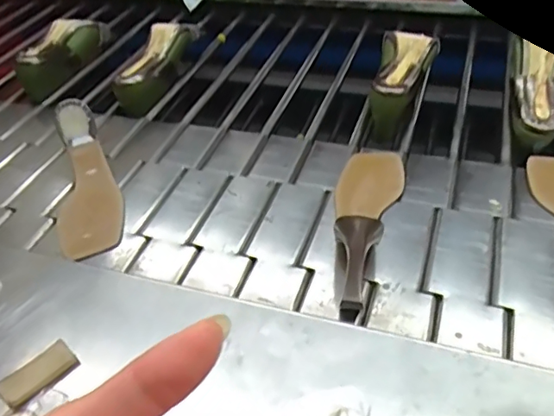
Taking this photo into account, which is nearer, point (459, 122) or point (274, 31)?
point (459, 122)

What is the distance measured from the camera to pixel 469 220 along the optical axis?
588mm

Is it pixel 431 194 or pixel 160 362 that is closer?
pixel 160 362

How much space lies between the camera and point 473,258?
54.4 cm

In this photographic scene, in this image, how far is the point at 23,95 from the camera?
3.106 ft

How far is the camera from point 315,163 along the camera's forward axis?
68.8 cm

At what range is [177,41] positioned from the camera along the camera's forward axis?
34.87 inches

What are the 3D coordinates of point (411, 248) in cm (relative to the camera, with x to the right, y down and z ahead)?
(14.5, 4.3, 56.4)

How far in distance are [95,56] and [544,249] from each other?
0.86 meters

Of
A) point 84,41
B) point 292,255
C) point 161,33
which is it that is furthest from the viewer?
point 84,41

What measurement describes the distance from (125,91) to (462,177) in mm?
521

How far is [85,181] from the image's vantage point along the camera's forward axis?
2.253ft

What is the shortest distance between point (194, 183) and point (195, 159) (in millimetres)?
56

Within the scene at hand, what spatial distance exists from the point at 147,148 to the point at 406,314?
447mm

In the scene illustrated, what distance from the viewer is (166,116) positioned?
0.82 meters

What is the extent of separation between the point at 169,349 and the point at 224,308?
0.31 meters

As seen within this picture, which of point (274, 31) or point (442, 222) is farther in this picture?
point (274, 31)

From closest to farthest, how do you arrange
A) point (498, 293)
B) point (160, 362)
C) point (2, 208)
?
point (160, 362) → point (498, 293) → point (2, 208)

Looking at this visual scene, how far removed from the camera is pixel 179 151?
2.445 feet

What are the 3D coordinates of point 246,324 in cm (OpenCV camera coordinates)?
(-2.7, 10.2, 45.7)

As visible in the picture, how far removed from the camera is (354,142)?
716 mm

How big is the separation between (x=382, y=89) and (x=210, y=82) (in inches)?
12.28

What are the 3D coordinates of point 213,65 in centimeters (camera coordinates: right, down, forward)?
(-11.4, -25.7, 94.3)
